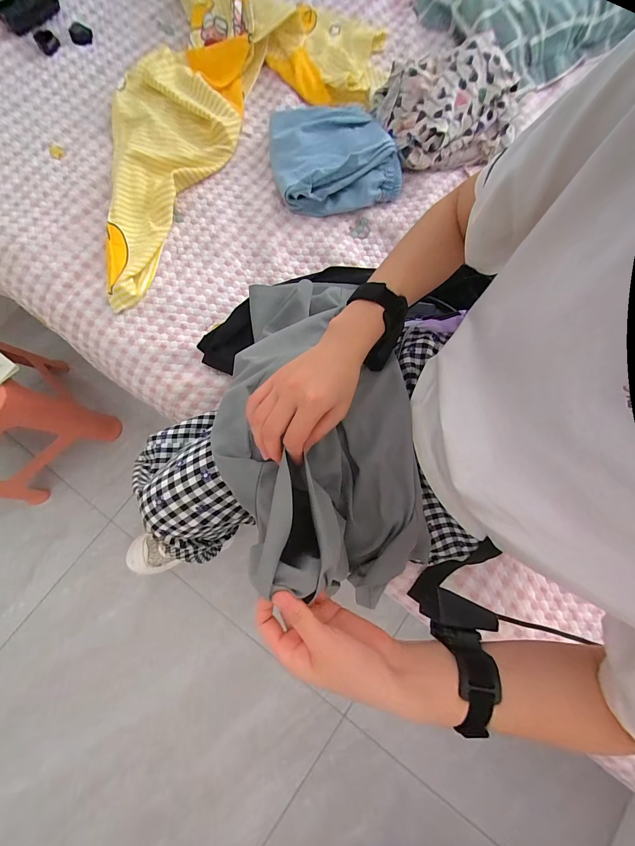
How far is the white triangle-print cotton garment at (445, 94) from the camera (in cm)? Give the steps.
Opposite edges: (383, 127), (517, 76)
Real size ≈ 27.2 cm
Apparent size = √((517 − 383)² + (127 − 76)²) = 143 px
Focal length ≈ 330 px
Depth = focal length × real size / apparent size = 330 × 27.2 / 143 = 62.8 cm
